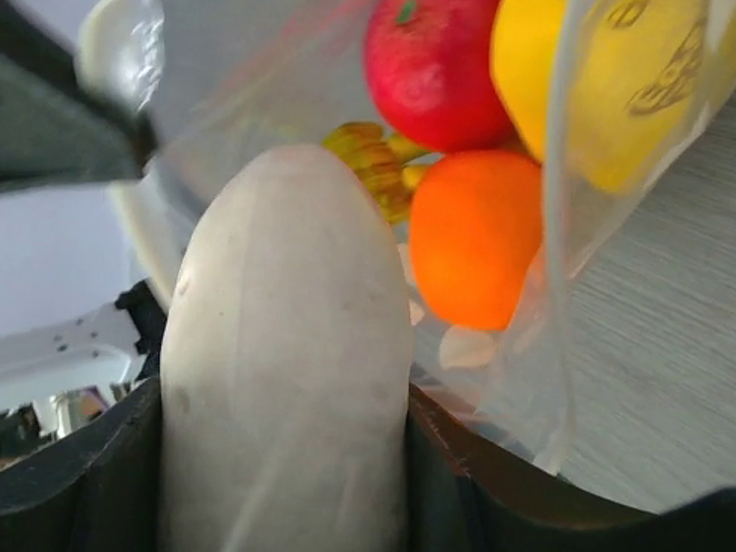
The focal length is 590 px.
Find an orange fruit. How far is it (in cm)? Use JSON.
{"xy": [474, 213], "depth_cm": 22.1}
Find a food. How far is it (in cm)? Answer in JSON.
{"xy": [287, 349], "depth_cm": 11.0}
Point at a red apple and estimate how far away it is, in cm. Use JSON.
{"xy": [427, 35], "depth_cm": 22.1}
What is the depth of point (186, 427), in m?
0.114
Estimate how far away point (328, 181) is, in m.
0.125
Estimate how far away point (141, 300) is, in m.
0.549
